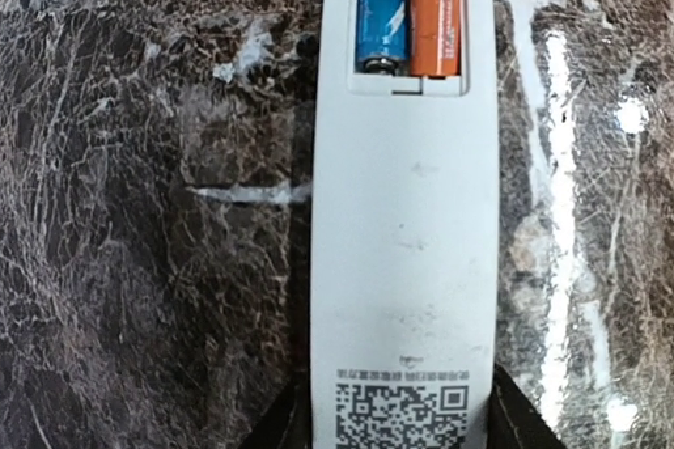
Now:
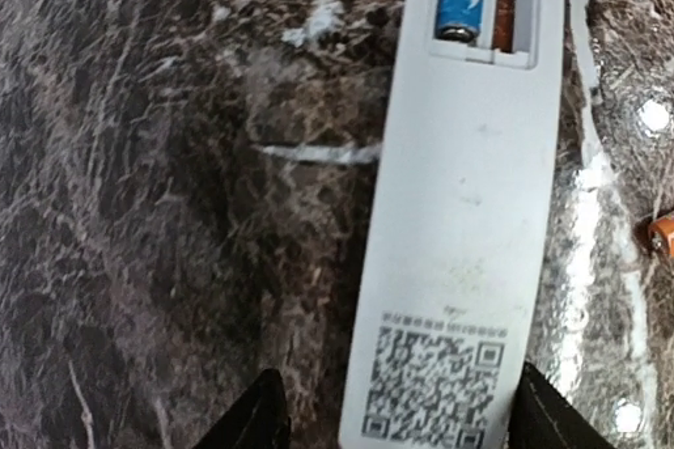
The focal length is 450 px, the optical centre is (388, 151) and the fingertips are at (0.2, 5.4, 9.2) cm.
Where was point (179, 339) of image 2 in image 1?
[131, 383]
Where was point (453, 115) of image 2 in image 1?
[378, 155]
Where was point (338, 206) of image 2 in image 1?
[274, 248]
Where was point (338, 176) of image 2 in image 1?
[272, 216]
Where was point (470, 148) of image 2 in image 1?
[406, 190]
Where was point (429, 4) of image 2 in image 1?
[347, 35]
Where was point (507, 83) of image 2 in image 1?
[439, 114]
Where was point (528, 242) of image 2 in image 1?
[479, 282]
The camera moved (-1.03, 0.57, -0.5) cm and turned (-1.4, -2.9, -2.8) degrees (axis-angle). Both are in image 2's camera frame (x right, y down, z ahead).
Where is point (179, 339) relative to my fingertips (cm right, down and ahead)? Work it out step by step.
In image 1: (131, 383)
Lens distortion: too large to triangulate
Depth ≈ 10.7 cm
Right of the camera ≈ -5.7 cm
Down from the camera ≈ 5.2 cm
Offset = (right, down, depth) − fingertips = (-5.7, 5.2, 10.7) − (0.2, 5.4, 9.2) = (-5.9, -0.2, 1.5) cm
Is that point where the fingertips would close? no
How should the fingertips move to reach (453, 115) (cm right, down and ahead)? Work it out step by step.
In image 1: (378, 155)
Lens distortion: small
With the camera's turn undone = (378, 155) rotated by (1.4, 2.9, 2.8) degrees = (401, 144)
Parallax in x = 401 − 453 = -52 px
Pixels from centre = 401 − 388 = 13 px
Depth = (focal length × move right − pixels from centre × move ahead) / parallax = (450 × (-1.03) − 13 × (-0.5)) / (-52) = (-463.5 − (-6.5)) / (-52) = -457 / (-52) = 8.8 cm
Right of the camera = (x − centre x) × depth / focal length = (453 − 388) × 8.8 / 450 = 1.3 cm
Down from the camera = (y − centre y) × depth / focal length = (115 − 151) × 8.8 / 450 = -0.7 cm
Offset = (right, down, depth) − fingertips = (1.3, -0.7, 8.8) − (0.2, 5.4, 9.2) = (1.1, -6.1, -0.4) cm
Is that point where the fingertips would close? no
